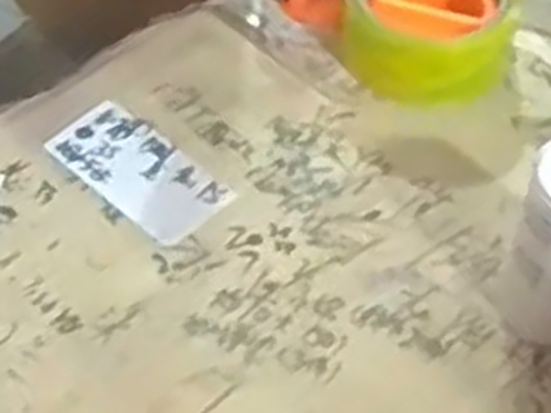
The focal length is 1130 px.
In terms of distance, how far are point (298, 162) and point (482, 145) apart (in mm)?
102

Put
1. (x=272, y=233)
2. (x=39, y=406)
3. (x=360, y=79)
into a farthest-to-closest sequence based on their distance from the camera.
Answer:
(x=360, y=79) → (x=272, y=233) → (x=39, y=406)

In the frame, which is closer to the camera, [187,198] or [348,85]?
[187,198]

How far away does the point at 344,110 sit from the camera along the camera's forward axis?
2.089 feet

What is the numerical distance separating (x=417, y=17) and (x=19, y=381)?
30.0 centimetres

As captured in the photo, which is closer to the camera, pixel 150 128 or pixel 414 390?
pixel 414 390

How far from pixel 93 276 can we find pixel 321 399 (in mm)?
127

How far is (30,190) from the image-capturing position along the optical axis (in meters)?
0.592

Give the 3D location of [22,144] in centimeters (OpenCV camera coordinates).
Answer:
(-13.7, -3.4, 60.7)

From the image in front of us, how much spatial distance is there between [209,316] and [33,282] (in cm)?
8.9

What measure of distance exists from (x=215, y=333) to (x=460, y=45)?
0.212 metres

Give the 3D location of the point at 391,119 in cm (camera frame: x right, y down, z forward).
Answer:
(6.5, -4.9, 63.4)

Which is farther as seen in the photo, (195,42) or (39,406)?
(195,42)

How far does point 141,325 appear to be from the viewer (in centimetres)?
54.1

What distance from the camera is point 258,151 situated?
61.0cm

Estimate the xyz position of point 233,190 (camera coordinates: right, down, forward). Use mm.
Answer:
(-22, -9, 593)

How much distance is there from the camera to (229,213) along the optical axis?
58.3cm

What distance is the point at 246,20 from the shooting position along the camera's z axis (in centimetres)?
68.7

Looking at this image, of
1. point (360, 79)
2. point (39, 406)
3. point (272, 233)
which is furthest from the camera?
point (360, 79)

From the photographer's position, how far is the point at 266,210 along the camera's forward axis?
23.03 inches

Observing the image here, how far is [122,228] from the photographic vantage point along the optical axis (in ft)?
1.891

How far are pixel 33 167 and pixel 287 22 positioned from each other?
18.6cm

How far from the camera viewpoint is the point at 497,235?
583mm
